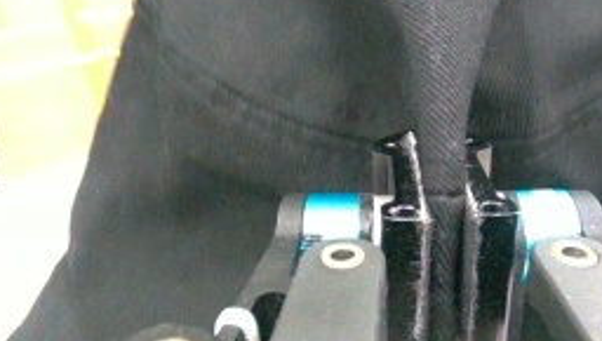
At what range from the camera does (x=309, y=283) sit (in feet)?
0.222

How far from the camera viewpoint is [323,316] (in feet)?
0.203

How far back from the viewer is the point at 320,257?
7.3cm

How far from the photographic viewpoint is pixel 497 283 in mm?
82

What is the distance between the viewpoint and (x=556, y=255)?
6.8 cm

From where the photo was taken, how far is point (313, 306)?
63mm
